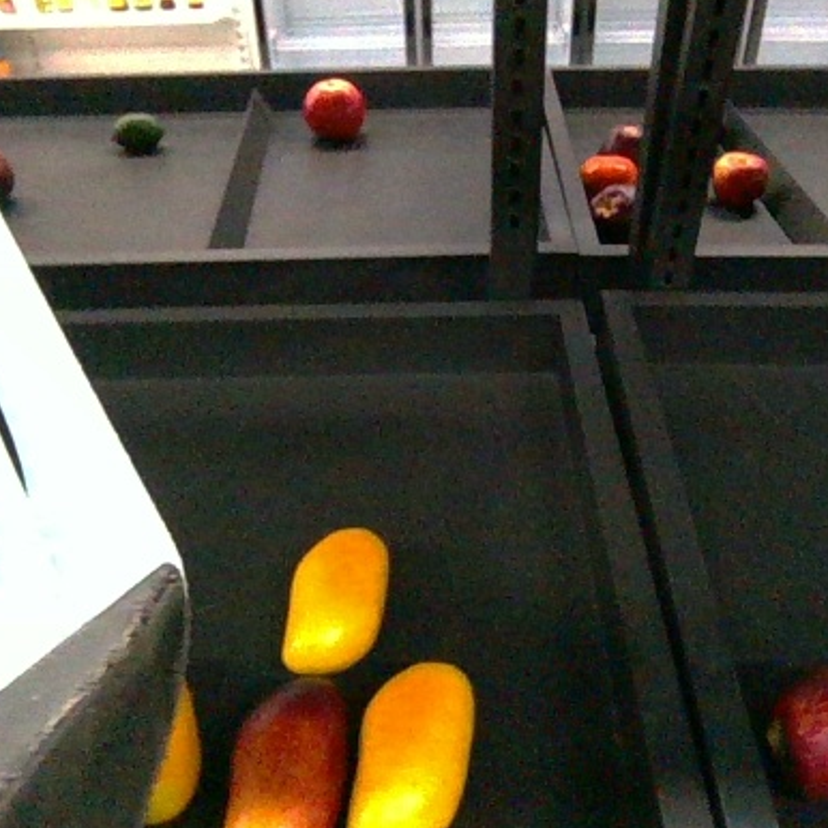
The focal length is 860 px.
**A hand sweeping in sideways from the right side of the frame would come level with which one first, the mango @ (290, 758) or the yellow fruit @ (419, 719)?**
the yellow fruit

**Which way would you flick the yellow fruit @ (419, 719), left or right from the camera's view, to widen its gap to the mango?**
right

